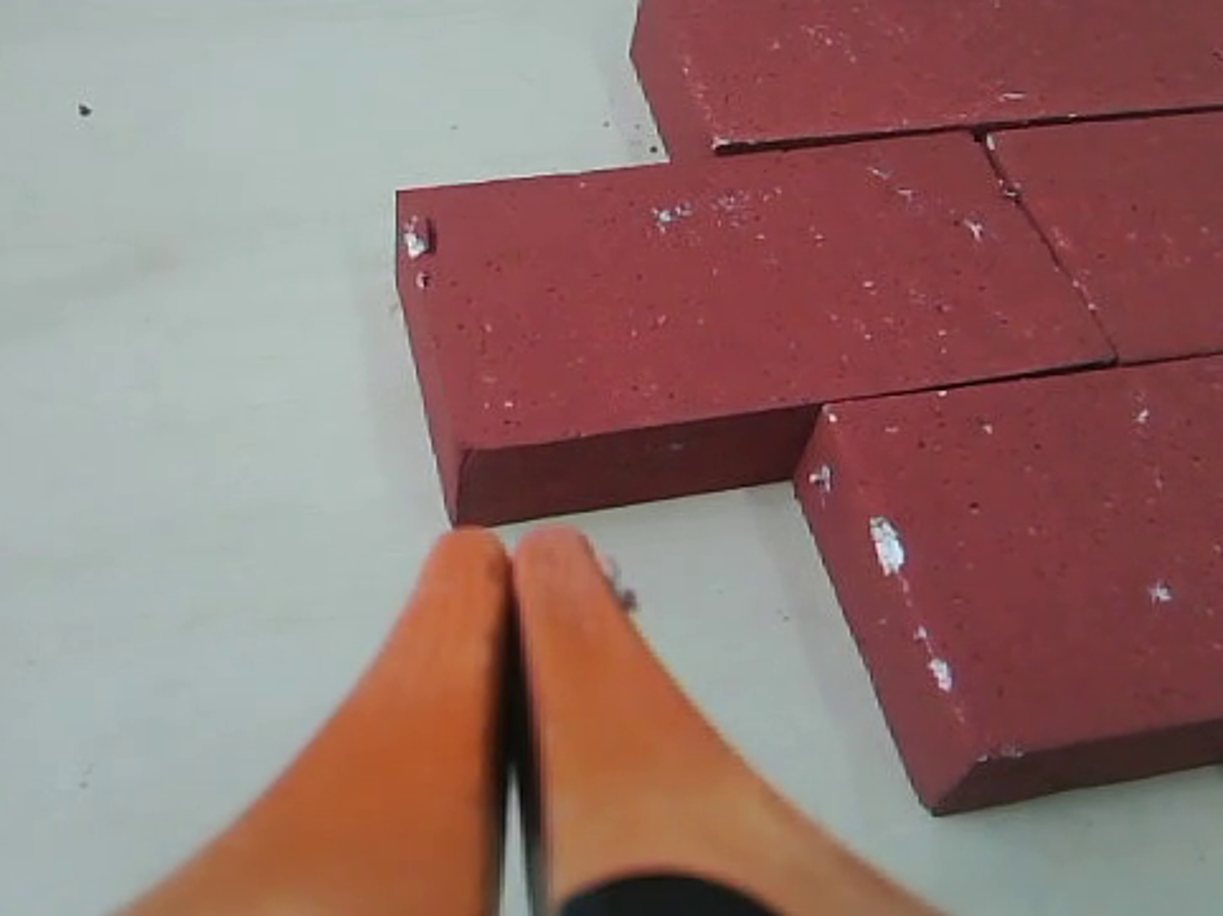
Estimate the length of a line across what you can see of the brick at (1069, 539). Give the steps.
True size ≈ 12.7 cm
Opposite edges: (1048, 379), (1101, 782)
Apparent size = √((1101 - 1048)² + (782 - 379)²) = 406 px
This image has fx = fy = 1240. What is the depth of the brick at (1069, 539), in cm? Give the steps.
Depth = focal length × true size / apparent size = 1240 × 12.7 / 406 = 38.8 cm
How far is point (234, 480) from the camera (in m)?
0.439
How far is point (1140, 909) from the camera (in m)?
0.368
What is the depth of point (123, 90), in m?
0.569
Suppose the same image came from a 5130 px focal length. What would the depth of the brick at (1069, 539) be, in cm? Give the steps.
Depth = focal length × true size / apparent size = 5130 × 12.7 / 406 = 160.5 cm
